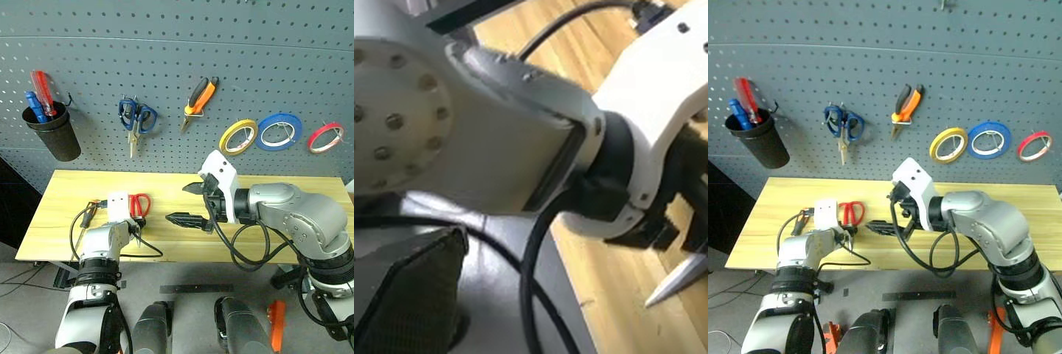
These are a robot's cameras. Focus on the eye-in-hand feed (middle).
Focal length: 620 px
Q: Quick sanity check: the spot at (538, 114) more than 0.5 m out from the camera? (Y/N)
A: N
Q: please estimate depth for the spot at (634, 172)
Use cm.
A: roughly 26.2 cm
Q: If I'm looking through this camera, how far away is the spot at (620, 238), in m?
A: roughly 0.286 m
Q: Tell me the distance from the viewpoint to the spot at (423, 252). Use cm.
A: roughly 9.2 cm
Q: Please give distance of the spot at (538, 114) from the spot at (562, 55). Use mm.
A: roughly 283 mm
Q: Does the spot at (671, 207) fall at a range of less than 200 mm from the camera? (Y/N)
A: N
